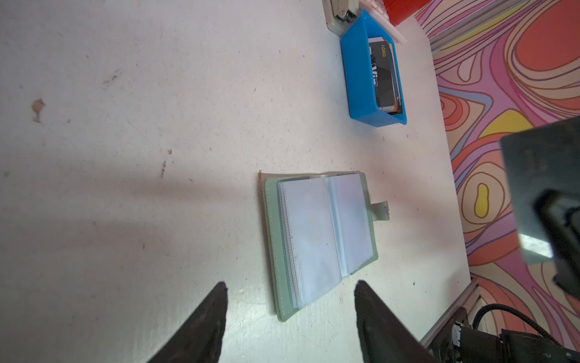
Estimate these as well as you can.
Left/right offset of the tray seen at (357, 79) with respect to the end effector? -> right 87 mm
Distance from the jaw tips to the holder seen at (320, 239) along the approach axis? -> 81 mm
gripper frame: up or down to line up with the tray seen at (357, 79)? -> up
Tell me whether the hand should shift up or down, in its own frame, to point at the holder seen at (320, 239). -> down
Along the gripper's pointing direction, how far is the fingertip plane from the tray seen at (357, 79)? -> 221 mm
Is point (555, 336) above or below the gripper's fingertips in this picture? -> below
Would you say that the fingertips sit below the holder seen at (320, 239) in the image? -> yes
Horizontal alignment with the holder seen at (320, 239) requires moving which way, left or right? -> right
